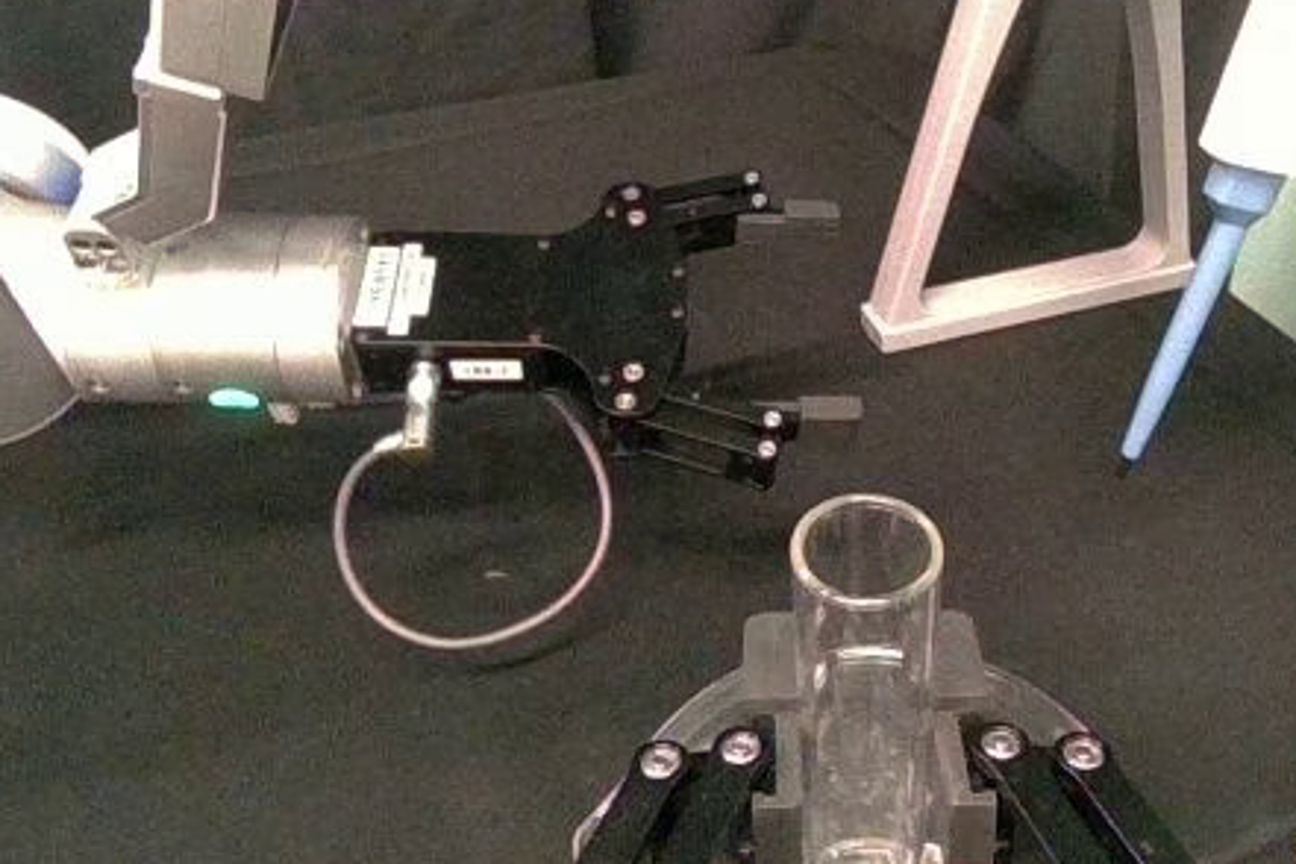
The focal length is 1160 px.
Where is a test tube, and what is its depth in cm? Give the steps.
Pixel: (868, 551)
Edge pixels: (800, 689), (930, 689)
Apparent size = 930 - 800 = 130 px
Physical size: about 1.6 cm
Distance = focal length * physical size / apparent size = 1160 * 1.6 / 130 = 14.3 cm
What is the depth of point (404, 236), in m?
0.354
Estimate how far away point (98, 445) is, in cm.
46.4
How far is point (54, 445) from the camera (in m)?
0.465
